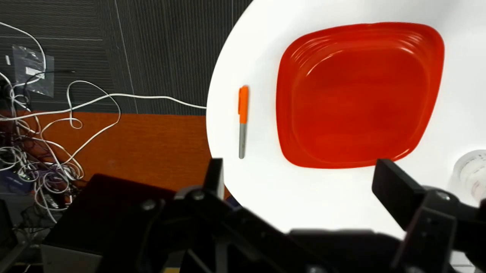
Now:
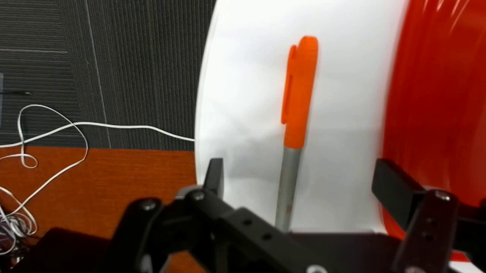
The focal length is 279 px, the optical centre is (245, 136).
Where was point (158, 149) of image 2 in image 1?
[174, 114]
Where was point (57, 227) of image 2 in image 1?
[99, 173]
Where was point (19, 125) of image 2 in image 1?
[68, 96]
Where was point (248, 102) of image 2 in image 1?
[224, 105]
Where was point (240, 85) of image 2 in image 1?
[221, 99]
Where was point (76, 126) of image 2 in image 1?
[111, 97]
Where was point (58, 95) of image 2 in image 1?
[96, 73]
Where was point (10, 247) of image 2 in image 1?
[65, 188]
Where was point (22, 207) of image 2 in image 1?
[72, 158]
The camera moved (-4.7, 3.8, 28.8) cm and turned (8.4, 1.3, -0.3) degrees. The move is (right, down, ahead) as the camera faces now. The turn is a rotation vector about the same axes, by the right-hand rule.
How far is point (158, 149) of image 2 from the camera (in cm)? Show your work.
In image 1: (174, 114)
Lens distortion: small
Without the rotation = (174, 114) rotated by (-8.4, -1.3, 0.3) degrees = (167, 155)
Disparity in x = 167 - 158 = 9 px, too small to triangulate
Estimated depth: about 99.2 cm
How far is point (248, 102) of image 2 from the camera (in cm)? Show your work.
In image 1: (224, 105)
Lens distortion: small
Without the rotation = (224, 105) rotated by (-8.4, -1.3, 0.3) degrees = (218, 146)
Disparity in y = 146 - 102 = 44 px
Pixels from centre = 146 - 136 = 10 px
Depth = (focal length * move down - pixels from centre * move ahead) / disparity = (279 * 3.8 - 10 * 28.8) / 44 = (1060.2 - 288) / 44 = 772.2 / 44 = 17.6 cm
